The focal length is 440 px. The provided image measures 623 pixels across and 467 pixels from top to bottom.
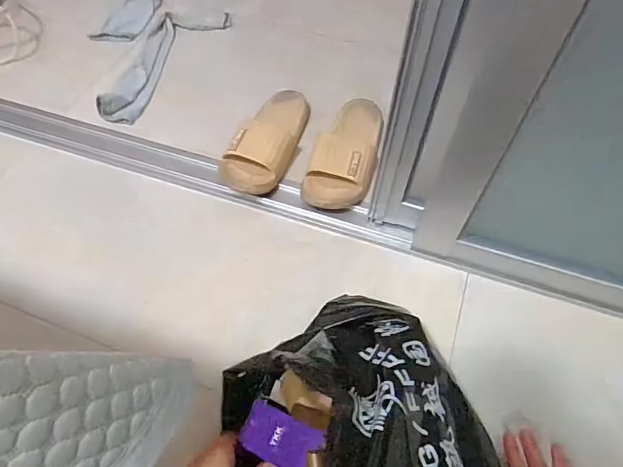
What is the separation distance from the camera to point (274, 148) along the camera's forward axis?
29.28 inches

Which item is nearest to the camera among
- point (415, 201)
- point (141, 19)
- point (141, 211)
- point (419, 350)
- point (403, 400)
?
point (403, 400)

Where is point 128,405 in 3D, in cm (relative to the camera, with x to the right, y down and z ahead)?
(-13.1, 12.3, 31.5)

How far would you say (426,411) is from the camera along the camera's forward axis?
44.9 cm

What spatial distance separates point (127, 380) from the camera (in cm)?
31.7

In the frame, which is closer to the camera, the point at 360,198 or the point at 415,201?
the point at 415,201

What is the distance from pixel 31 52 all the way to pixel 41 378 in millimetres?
1007

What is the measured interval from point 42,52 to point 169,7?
0.34 m

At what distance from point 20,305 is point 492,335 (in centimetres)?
75.1

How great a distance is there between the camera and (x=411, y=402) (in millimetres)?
431

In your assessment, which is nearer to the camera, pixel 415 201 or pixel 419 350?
pixel 419 350

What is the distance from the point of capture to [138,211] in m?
0.81

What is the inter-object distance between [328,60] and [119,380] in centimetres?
77.1

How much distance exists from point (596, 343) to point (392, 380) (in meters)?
0.53

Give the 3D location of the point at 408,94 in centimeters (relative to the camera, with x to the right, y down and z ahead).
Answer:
(11.1, -15.9, 50.1)

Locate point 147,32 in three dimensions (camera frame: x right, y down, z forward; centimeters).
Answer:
(-37.8, -46.3, 101.0)

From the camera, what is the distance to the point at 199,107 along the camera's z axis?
0.91 metres

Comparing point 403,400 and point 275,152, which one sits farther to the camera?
point 275,152

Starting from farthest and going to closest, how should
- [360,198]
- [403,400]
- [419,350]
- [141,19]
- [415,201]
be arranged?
[141,19]
[360,198]
[415,201]
[419,350]
[403,400]

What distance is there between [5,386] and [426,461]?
1.140 feet

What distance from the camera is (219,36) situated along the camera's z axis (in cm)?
101.9

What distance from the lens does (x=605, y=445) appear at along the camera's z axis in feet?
2.45

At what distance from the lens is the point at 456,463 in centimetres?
43.2
